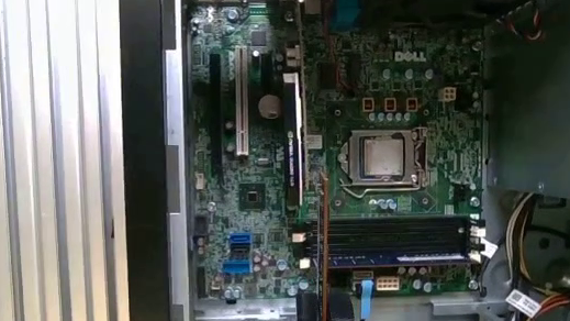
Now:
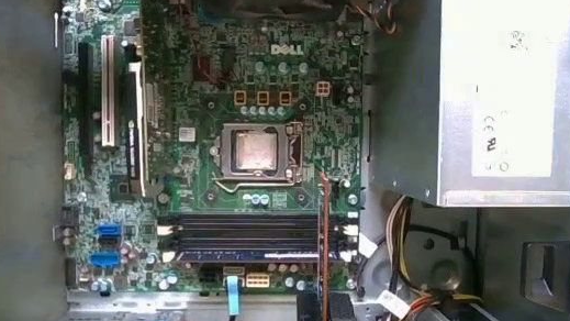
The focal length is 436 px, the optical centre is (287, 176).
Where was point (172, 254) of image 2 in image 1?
[308, 261]
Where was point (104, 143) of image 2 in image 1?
[239, 152]
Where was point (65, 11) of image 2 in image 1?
[194, 23]
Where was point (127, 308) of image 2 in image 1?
[253, 315]
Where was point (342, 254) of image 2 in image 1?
[471, 256]
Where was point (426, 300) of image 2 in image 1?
[557, 299]
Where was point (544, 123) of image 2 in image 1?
out of view
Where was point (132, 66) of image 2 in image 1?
[286, 77]
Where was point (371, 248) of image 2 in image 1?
[492, 249]
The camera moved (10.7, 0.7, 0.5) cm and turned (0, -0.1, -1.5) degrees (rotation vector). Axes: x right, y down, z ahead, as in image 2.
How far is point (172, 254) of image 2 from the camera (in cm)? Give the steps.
In image 1: (308, 261)
Lens distortion: small
Without the rotation = (308, 261) rotated by (0, 0.1, 1.5) degrees = (307, 262)
Disparity in x = 307 − 172 = 135 px
Pixels from centre = 307 − 287 = 20 px
Depth = (focal length × move right − pixels from centre × move ahead) / disparity = (436 × 10.7 − 20 × 0.5) / 135 = (4665.2 − 10) / 135 = 4655.2 / 135 = 34.5 cm
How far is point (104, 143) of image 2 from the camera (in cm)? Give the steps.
In image 1: (239, 152)
Lens distortion: small
Without the rotation = (239, 152) rotated by (0, 0.1, 1.5) degrees = (240, 151)
Disparity in x = 240 − 104 = 136 px
Pixels from centre = 240 − 287 = -47 px
Depth = (focal length × move right − pixels from centre × move ahead) / disparity = (436 × 10.7 − (-47) × 0.5) / 136 = (4665.2 − (-23.5)) / 136 = 4688.7 / 136 = 34.5 cm
